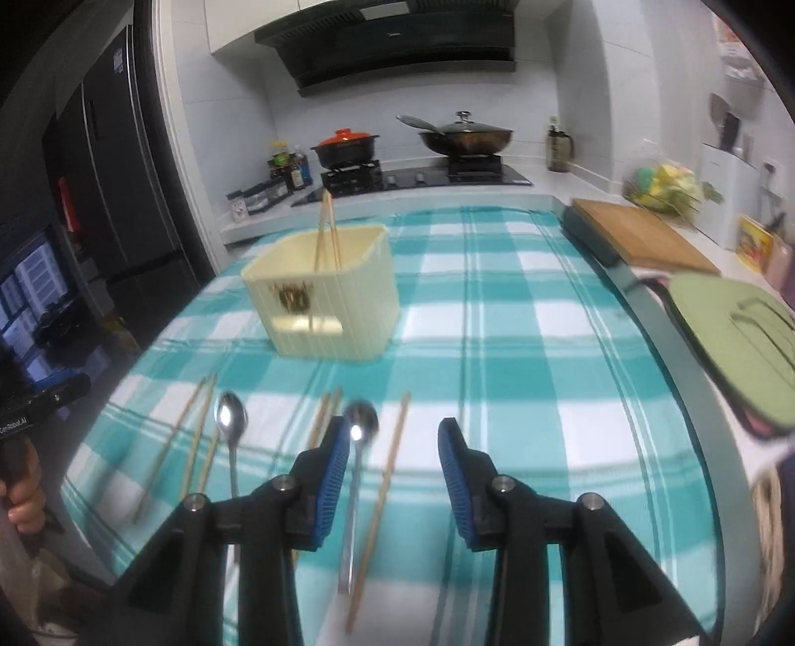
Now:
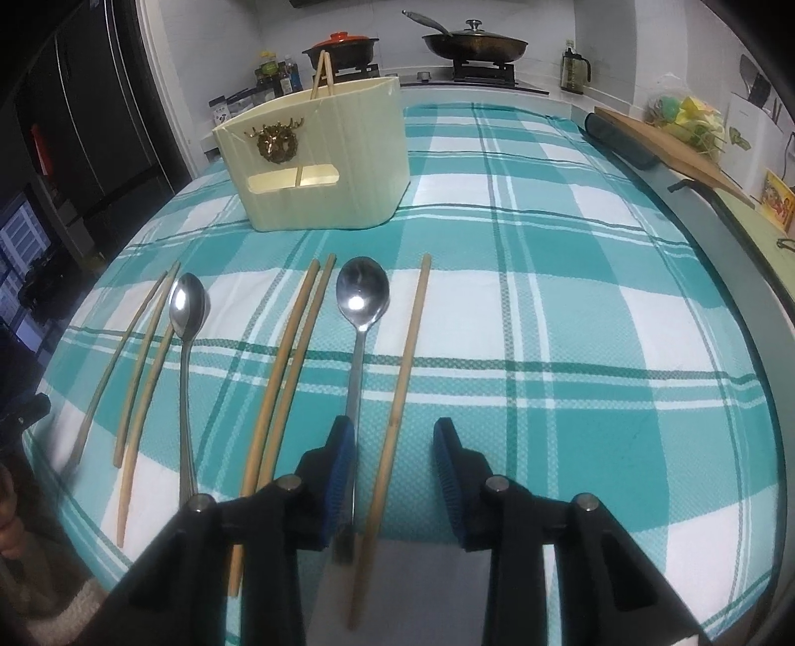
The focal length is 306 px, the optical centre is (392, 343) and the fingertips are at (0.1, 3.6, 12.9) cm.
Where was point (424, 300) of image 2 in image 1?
[403, 428]
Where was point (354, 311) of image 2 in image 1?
[354, 439]
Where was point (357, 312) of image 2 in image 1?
[356, 440]
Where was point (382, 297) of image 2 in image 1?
[373, 429]
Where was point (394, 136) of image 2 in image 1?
[384, 288]
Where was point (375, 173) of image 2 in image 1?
[369, 324]
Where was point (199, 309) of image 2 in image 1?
[241, 423]
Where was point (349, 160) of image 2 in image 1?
[349, 318]
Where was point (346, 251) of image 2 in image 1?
[349, 386]
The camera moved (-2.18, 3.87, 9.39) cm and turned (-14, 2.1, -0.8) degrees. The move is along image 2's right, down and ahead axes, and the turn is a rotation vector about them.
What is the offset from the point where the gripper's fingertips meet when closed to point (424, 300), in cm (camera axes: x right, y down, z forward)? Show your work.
In image 1: (403, 428)
Lens distortion: too large to triangulate
Depth ≈ 19.9 cm
Right of the camera = (x - centre x) * depth / focal length = (424 - 392) * 19.9 / 306 = 2.1 cm
Down from the camera = (y - centre y) * depth / focal length = (300 - 343) * 19.9 / 306 = -2.8 cm
From the fingertips = (right, down, depth) - fingertips = (2.1, -2.8, 19.9) - (0.1, 3.6, 12.9) = (2.0, -6.4, 7.0) cm
Between the fingers? no
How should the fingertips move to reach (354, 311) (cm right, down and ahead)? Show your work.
In image 1: (354, 439)
Lens distortion: too large to triangulate
Depth ≈ 18.9 cm
Right of the camera = (x - centre x) * depth / focal length = (354 - 392) * 18.9 / 306 = -2.3 cm
Down from the camera = (y - centre y) * depth / focal length = (311 - 343) * 18.9 / 306 = -2.0 cm
From the fingertips = (right, down, depth) - fingertips = (-2.3, -2.0, 18.9) - (0.1, 3.6, 12.9) = (-2.4, -5.6, 6.0) cm
Between the fingers? no
